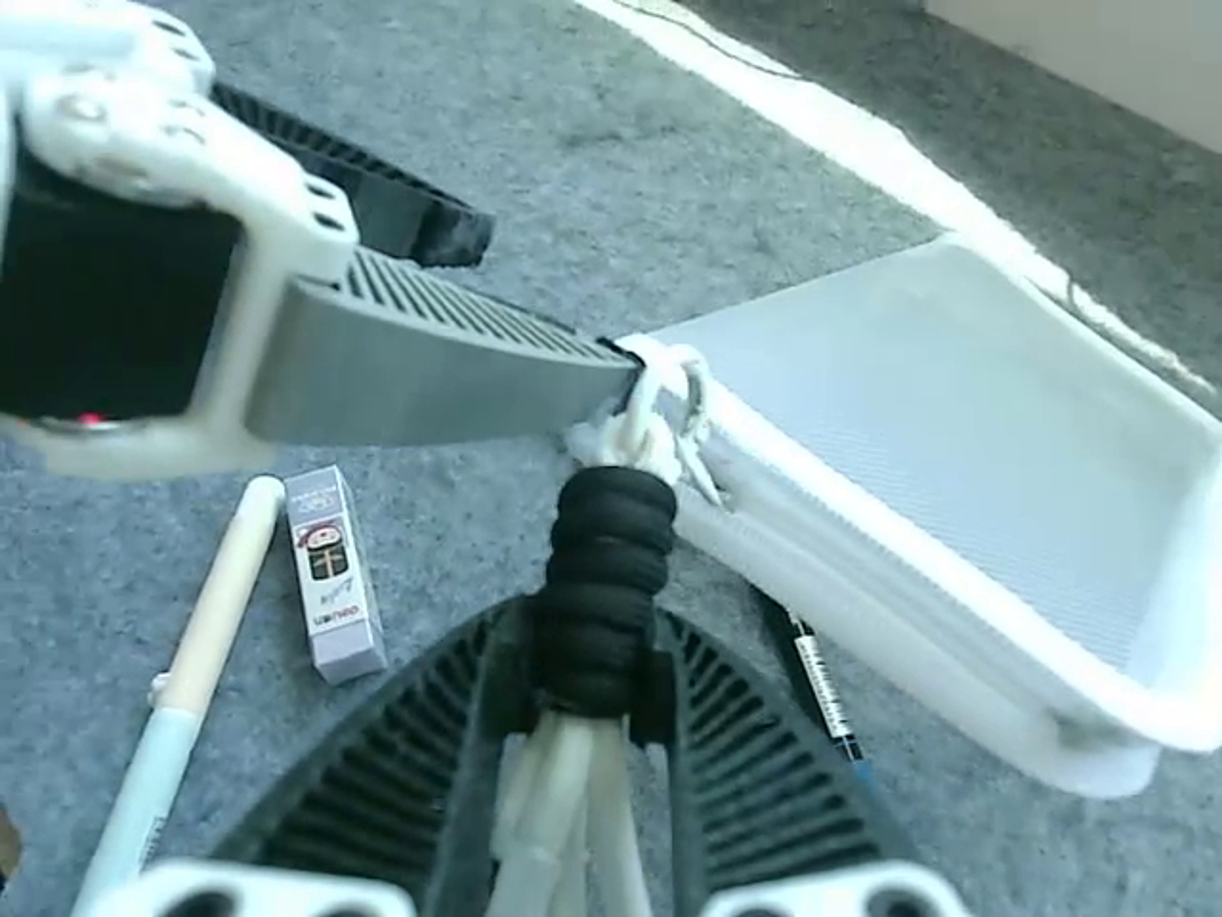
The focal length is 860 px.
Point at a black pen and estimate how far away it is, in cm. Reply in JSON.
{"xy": [795, 640], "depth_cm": 24.2}
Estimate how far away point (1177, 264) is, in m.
0.36
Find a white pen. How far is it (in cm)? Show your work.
Location: (180, 705)
Edge pixels: (155, 690), (207, 710)
Size in the image = sqrt((207 - 155)^2 + (710 - 690)^2) = 56 px
True size: about 1.3 cm
Distance from the camera = focal length * true size / size in the image = 860 * 1.3 / 56 = 20.0 cm
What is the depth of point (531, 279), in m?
0.33
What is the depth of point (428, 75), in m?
0.41
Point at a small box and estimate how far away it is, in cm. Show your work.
Location: (329, 553)
Edge pixels: (301, 581), (364, 568)
Size in the image = sqrt((364 - 301)^2 + (581 - 568)^2) = 64 px
True size: about 1.7 cm
Distance from the camera = focal length * true size / size in the image = 860 * 1.7 / 64 = 22.8 cm
